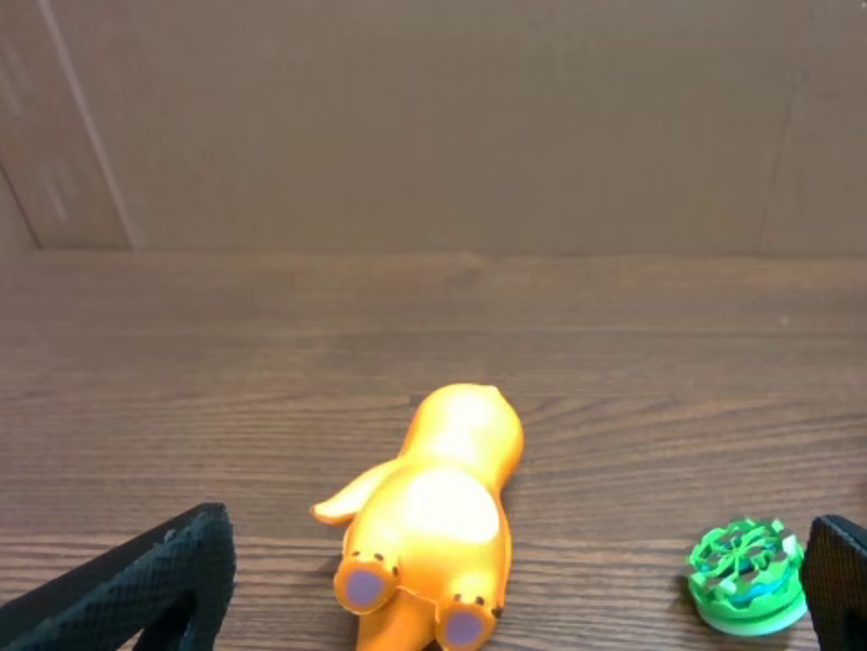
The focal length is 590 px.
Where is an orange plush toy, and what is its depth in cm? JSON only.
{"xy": [421, 577], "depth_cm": 20.9}
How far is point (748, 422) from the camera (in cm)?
37.6
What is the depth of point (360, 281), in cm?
55.6
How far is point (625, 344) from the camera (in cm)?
45.7
